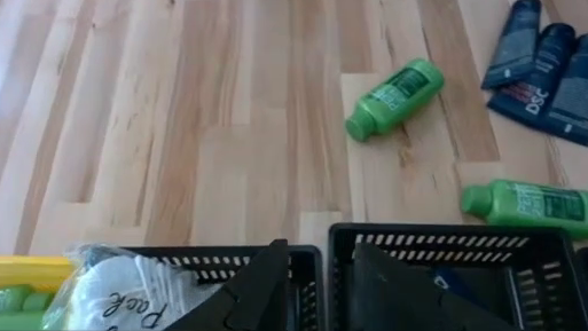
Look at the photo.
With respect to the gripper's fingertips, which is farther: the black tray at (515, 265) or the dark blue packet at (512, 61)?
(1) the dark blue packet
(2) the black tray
(1)
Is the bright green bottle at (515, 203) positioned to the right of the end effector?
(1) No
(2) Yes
(2)
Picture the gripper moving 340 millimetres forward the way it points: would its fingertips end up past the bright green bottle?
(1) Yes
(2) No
(1)
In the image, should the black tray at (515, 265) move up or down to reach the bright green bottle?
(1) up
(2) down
(1)
